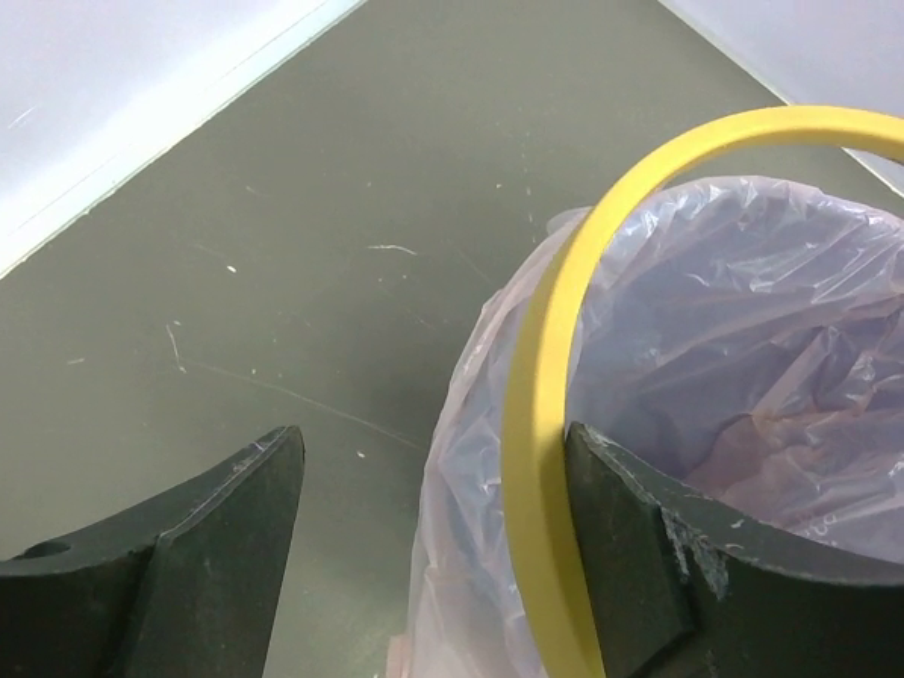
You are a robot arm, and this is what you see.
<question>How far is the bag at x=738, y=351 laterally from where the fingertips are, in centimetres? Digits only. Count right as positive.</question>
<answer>16.9</answer>
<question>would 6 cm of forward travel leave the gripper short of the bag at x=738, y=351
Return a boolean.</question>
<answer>True</answer>
